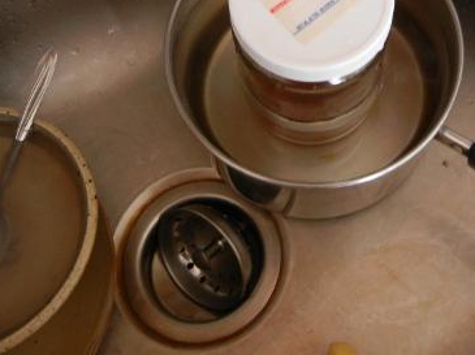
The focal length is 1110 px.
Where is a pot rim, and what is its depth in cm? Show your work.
Location: (339, 182)
Edges: (164, 55), (461, 70)
Apparent size = √((461 - 164)² + (70 - 55)²) = 297 px
Actual size ≈ 16.5 cm
Depth = focal length × actual size / apparent size = 1110 × 16.5 / 297 = 61.7 cm
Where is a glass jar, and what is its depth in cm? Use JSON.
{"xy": [312, 31], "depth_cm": 62.4}
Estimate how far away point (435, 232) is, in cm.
72.8
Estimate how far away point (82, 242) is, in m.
0.628
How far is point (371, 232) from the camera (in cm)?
72.8
